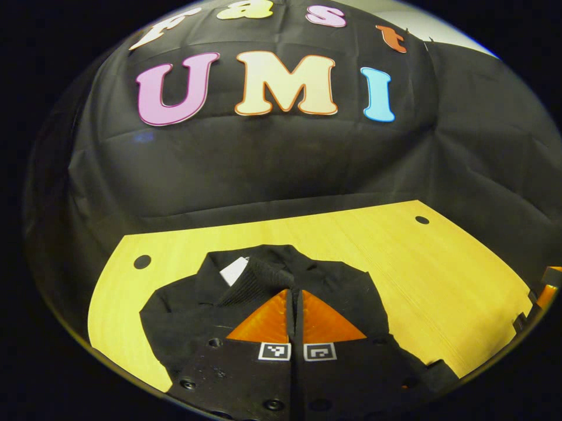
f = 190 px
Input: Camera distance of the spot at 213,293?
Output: approx. 260 mm
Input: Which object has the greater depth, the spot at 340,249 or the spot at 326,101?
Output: the spot at 326,101
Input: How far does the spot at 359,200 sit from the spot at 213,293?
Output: approx. 670 mm
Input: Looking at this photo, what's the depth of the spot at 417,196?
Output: approx. 674 mm
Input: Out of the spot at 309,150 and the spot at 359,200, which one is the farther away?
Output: the spot at 359,200
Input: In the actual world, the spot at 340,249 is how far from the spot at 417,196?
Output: approx. 601 mm
